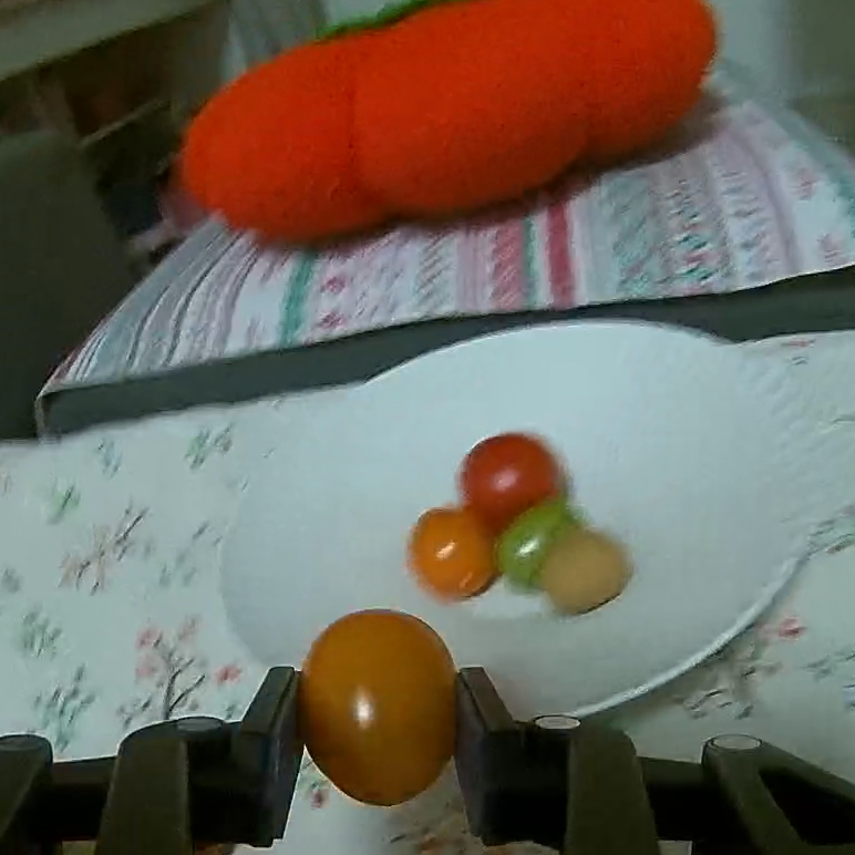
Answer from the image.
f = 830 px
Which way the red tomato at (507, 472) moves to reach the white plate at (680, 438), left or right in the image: right.
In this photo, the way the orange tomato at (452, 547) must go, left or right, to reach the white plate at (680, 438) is right.
